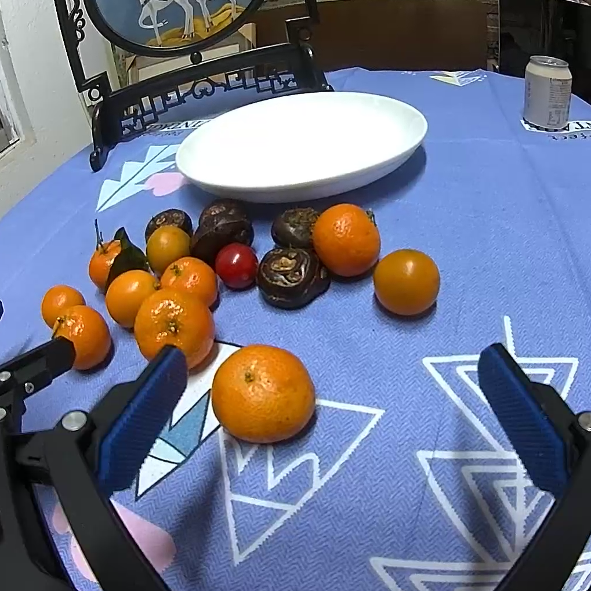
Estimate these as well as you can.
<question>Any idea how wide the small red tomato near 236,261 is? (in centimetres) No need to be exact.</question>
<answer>3 centimeters.</answer>
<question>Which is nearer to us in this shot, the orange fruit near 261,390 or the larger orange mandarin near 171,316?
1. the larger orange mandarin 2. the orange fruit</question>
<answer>2</answer>
